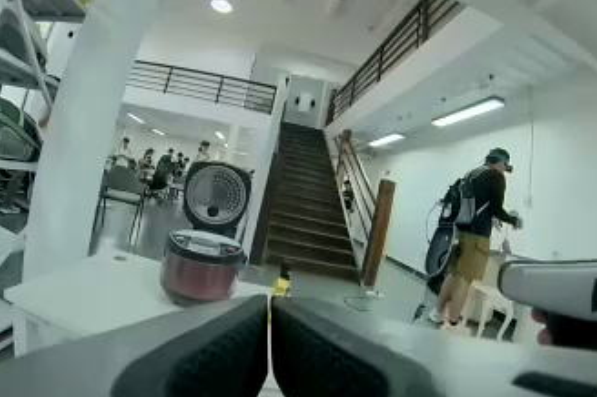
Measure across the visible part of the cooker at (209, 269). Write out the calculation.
Actual span ~ 22.3 cm
Edges: (162, 263), (238, 273)
Span in pixels = sqrt((238 - 162)**2 + (273 - 263)**2) = 77 px
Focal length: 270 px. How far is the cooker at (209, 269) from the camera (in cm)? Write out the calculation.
Distance = focal length * actual span / span in pixels = 270 * 22.3 / 77 = 78.2 cm
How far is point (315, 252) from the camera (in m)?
3.318
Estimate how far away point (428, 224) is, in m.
3.687
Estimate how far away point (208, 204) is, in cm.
106.5
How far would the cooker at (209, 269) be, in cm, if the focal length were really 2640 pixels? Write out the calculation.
Distance = focal length * actual span / span in pixels = 2640 * 22.3 / 77 = 764.6 cm
